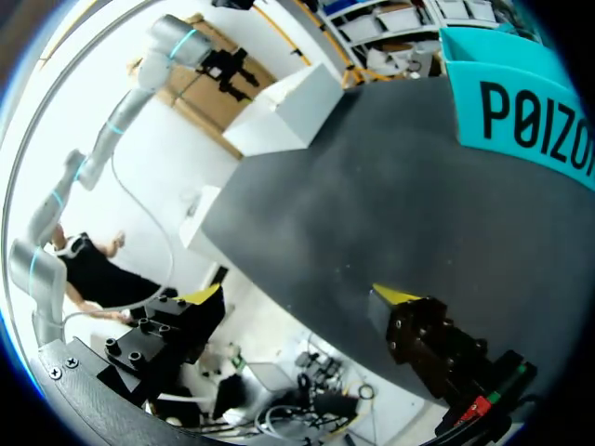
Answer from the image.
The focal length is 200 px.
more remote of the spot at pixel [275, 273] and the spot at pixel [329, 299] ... spot at pixel [275, 273]
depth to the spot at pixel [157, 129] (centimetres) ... 110.8
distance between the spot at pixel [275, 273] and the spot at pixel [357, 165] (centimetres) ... 26.1
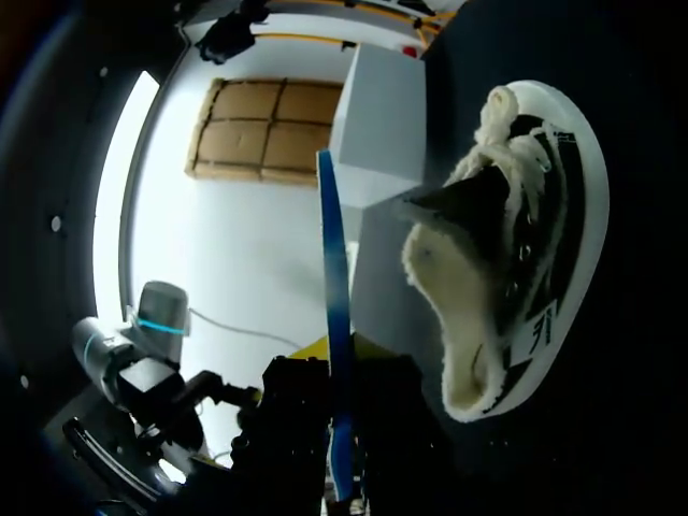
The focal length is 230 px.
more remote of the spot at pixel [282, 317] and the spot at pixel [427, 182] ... spot at pixel [282, 317]
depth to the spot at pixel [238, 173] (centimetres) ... 130.6
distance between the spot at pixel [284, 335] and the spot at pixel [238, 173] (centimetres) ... 119.0
